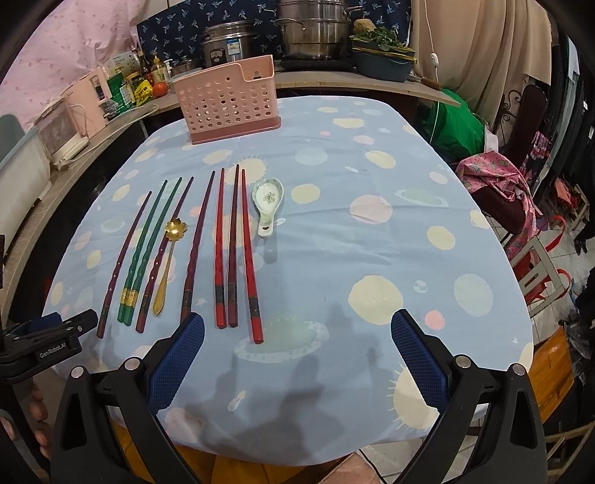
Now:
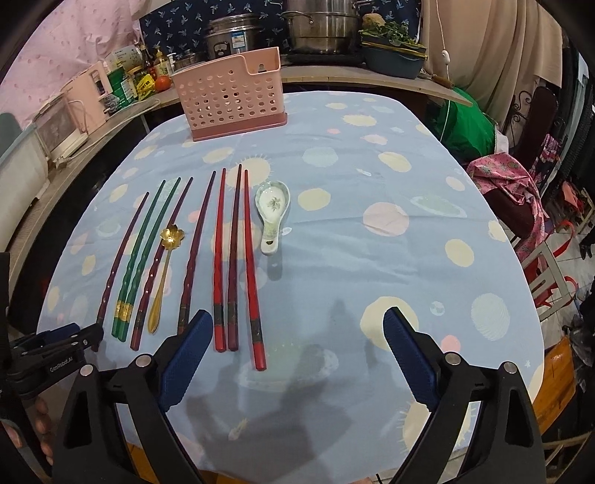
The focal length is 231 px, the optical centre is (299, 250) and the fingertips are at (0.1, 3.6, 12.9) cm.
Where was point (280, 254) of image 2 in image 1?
[275, 241]
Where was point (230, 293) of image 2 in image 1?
[230, 276]
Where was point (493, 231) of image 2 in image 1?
[475, 219]
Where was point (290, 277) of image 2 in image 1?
[284, 261]
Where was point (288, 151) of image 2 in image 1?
[281, 152]
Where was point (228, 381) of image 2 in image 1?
[228, 354]
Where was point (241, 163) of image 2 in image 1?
[238, 163]
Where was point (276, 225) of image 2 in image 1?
[271, 216]
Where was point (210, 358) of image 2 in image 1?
[211, 334]
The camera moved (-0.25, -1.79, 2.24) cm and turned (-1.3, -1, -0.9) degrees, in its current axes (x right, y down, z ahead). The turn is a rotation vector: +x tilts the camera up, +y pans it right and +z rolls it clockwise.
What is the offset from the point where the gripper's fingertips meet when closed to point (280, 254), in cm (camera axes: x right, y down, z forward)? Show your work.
Same point in image 1: (275, 241)
Lens distortion: small
Without the rotation = (275, 241) rotated by (1.3, 1, 0.9) degrees = (279, 235)
Shift in y = 235 - 254 = -19 px
Pixels from centre = 235 - 250 = -15 px
Depth = (focal length * move down - pixels from centre * move ahead) / shift = (231 * (-1.79) - (-15) * 2.24) / (-19) = (-413.49 - (-33.6)) / (-19) = -379.89 / (-19) = 20.0 cm
Right of the camera = (x - centre x) * depth / focal length = (280 - 299) * 20.0 / 231 = -1.6 cm
Down from the camera = (y - centre y) * depth / focal length = (254 - 250) * 20.0 / 231 = 0.3 cm
Offset = (right, down, depth) - fingertips = (-1.6, 0.3, 20.0) - (0.1, 3.6, 12.9) = (-1.7, -3.3, 7.1) cm
Between the fingers? no
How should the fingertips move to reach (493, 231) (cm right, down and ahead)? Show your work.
Same point in image 1: (475, 219)
Lens distortion: too large to triangulate
Depth by eye ≈ 20.2 cm
Right of the camera ≈ 23.3 cm
Down from the camera ≈ -2.2 cm
Offset = (right, down, depth) - fingertips = (23.3, -2.2, 20.2) - (0.1, 3.6, 12.9) = (23.2, -5.8, 7.3) cm
Between the fingers? no
